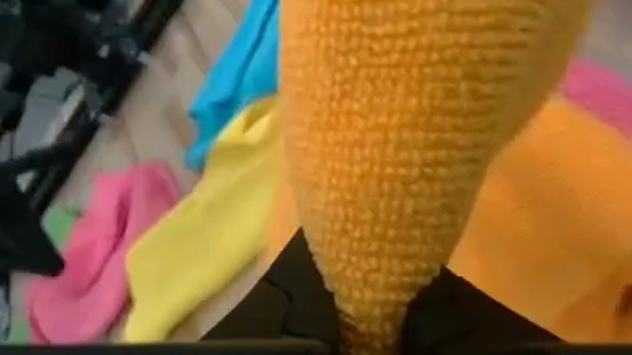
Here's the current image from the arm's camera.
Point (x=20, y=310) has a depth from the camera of 28.7 inches.
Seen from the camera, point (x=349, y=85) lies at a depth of 2.9 inches.
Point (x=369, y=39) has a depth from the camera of 2.8 inches.
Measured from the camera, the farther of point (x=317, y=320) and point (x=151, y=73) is point (x=151, y=73).
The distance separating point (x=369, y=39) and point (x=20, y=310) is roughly 31.8 inches.
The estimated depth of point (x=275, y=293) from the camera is 2.8 inches.
